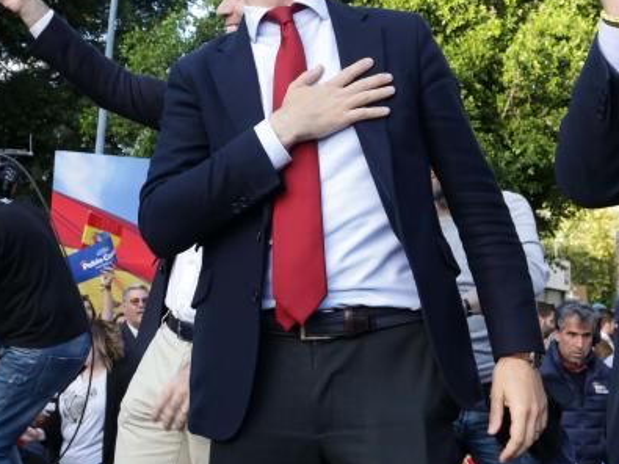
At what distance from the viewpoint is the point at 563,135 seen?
2.56 m

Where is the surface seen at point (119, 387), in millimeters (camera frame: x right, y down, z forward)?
(-1092, 895, 7341)

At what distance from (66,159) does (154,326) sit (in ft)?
27.0

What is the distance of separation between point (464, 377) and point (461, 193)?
0.39 meters

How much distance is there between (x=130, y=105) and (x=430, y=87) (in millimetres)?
1568

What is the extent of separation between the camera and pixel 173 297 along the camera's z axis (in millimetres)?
3756

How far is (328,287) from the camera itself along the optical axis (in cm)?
253

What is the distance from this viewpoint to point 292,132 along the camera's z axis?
8.25 ft

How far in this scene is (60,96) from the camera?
2796 cm

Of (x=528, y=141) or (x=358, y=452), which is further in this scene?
(x=528, y=141)

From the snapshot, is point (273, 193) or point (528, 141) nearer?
point (273, 193)

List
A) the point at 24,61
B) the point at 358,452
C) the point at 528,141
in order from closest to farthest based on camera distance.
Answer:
the point at 358,452 < the point at 528,141 < the point at 24,61

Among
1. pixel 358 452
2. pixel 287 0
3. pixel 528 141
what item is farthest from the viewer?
pixel 528 141

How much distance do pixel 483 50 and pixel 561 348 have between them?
45.2 feet

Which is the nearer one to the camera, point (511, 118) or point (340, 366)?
point (340, 366)

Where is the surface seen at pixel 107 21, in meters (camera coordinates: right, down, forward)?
(-4.67, -4.88, 29.05)

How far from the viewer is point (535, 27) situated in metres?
22.2

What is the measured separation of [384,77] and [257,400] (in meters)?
0.68

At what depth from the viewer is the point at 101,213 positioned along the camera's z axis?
38.2 ft

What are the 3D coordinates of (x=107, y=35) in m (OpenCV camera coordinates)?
(-4.21, -4.09, 26.15)

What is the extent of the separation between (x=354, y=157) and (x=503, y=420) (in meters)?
0.60

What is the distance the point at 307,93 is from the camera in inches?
99.8

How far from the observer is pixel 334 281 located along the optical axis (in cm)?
254
